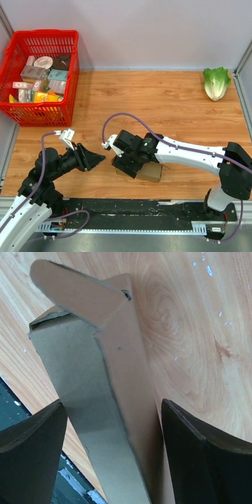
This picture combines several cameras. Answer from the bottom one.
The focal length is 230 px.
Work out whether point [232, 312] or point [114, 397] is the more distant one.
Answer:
Point [232, 312]
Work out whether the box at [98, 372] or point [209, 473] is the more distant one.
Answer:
The box at [98, 372]
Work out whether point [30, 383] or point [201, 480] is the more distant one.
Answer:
Point [30, 383]
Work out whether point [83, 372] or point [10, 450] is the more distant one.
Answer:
Point [83, 372]
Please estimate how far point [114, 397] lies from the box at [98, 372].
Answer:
1.5 centimetres
